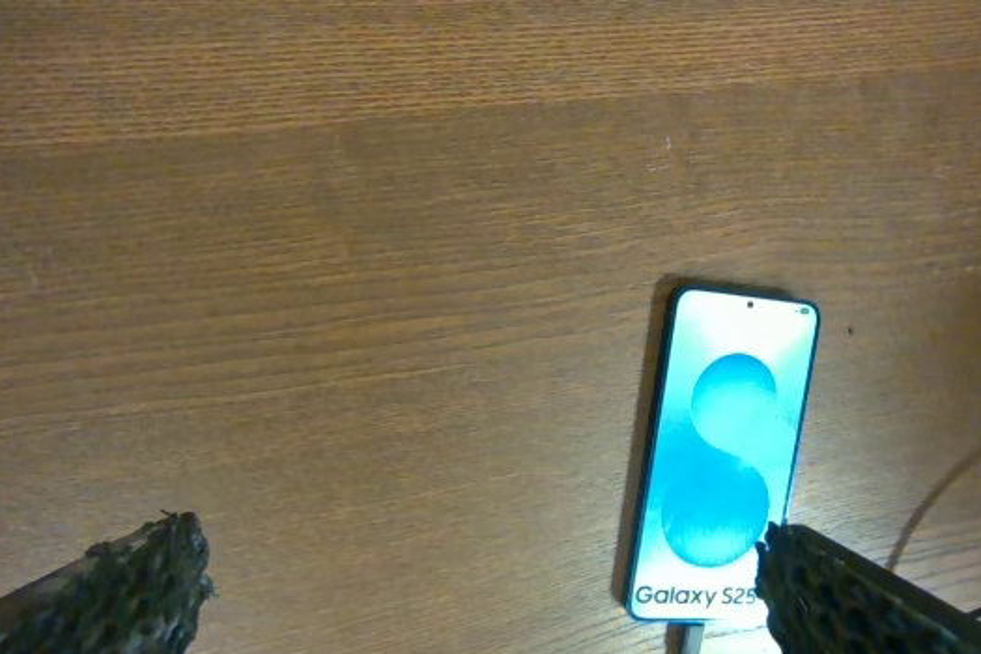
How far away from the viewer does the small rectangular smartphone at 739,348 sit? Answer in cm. About 27.9 cm.
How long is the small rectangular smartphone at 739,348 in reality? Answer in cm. It's 15.7 cm long.
